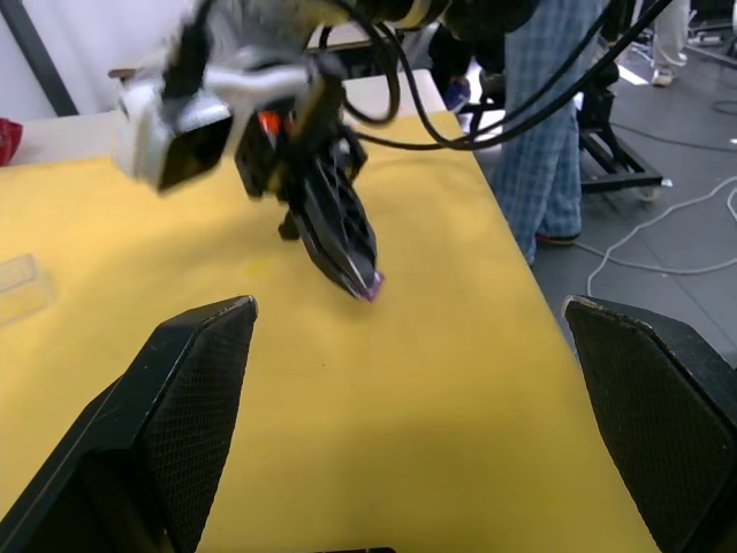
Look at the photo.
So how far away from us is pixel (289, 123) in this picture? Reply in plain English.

22.1 cm or so.

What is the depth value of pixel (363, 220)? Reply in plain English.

23.0 cm.

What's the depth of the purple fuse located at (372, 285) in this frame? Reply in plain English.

Maybe 22.5 cm.

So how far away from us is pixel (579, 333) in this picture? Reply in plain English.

Maybe 9.6 cm.

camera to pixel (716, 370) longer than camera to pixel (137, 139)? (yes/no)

no

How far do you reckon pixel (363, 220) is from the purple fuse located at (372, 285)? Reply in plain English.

Close to 3.3 cm.

